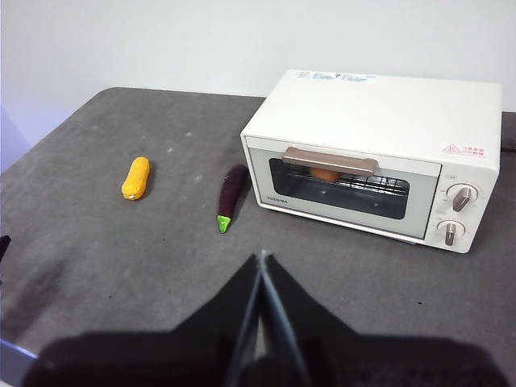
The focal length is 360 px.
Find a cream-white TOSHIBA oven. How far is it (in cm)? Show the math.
Pixel: (389, 156)
Opposite edges: (245, 151), (498, 169)
Span in the image = √((498 - 245)² + (169 - 151)²) = 254 px
Real span ≈ 35.4 cm
Depth = focal length × real span / span in the image = 360 × 35.4 / 254 = 50.2 cm
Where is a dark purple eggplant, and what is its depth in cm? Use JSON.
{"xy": [235, 179], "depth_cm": 74.4}
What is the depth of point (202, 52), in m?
0.98
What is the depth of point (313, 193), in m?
0.63
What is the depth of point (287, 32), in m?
0.86
